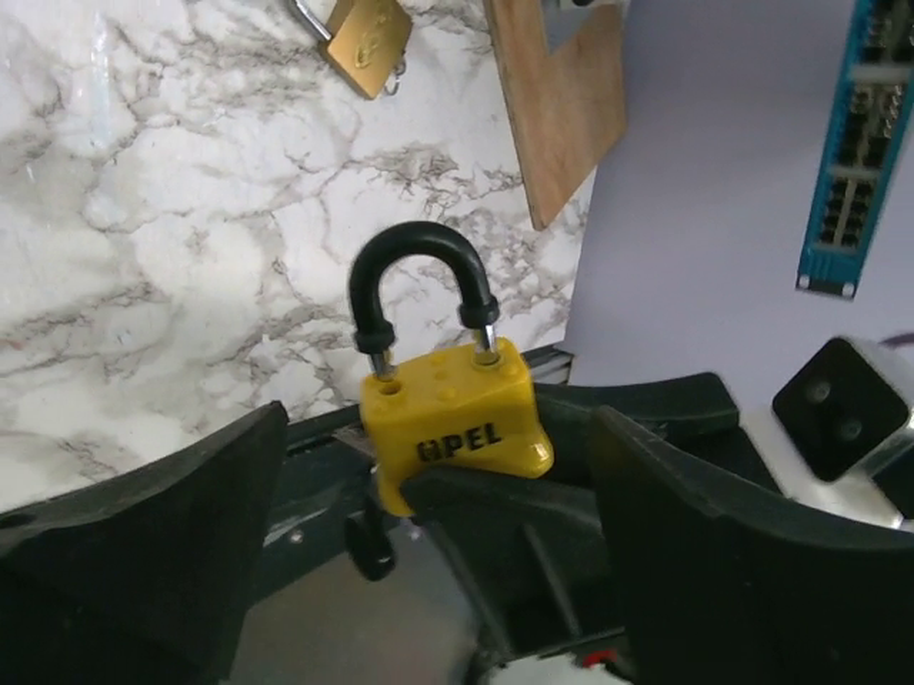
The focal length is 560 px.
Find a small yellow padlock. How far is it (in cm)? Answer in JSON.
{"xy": [454, 406], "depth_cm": 13.8}
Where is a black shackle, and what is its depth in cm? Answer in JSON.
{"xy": [430, 239], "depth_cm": 12.3}
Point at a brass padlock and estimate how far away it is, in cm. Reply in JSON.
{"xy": [363, 39], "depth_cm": 36.5}
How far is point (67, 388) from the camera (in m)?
0.298
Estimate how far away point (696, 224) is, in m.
0.698
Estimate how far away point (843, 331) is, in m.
0.625
